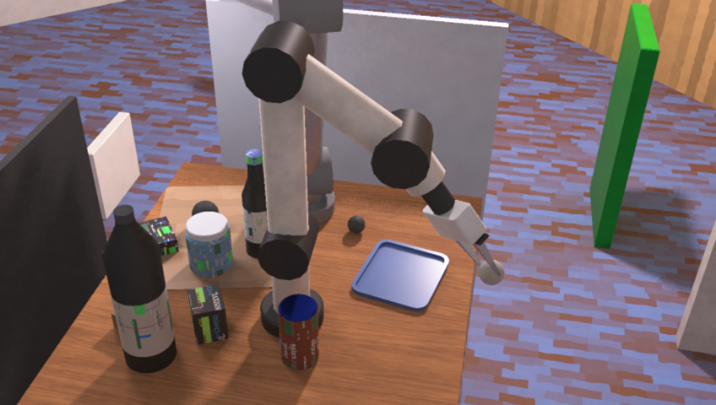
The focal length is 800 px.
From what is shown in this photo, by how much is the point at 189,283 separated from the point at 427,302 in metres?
0.459

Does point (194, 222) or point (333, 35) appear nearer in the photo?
point (194, 222)

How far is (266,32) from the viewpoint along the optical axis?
3.813ft

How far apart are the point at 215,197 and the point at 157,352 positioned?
0.513m

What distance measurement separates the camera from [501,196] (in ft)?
10.857

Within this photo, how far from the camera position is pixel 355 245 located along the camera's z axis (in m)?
1.649

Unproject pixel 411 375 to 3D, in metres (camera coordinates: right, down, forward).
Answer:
(0.091, 0.295, 1.361)

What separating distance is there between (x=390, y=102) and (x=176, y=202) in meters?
0.594

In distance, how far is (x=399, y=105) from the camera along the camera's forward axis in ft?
6.568

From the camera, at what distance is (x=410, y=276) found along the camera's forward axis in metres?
1.567

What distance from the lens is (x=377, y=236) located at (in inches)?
65.86

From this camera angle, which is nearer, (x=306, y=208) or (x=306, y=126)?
(x=306, y=208)

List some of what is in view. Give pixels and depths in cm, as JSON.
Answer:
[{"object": "box", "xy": [208, 314], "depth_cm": 137.9}, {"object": "can", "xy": [299, 331], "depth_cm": 131.0}]

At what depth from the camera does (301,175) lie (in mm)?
1262

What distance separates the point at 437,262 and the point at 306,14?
565 millimetres

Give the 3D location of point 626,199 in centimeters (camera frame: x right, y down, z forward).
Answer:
(110.7, -1.2, 330.2)

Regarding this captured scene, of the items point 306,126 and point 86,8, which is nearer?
point 306,126

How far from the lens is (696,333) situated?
2558mm
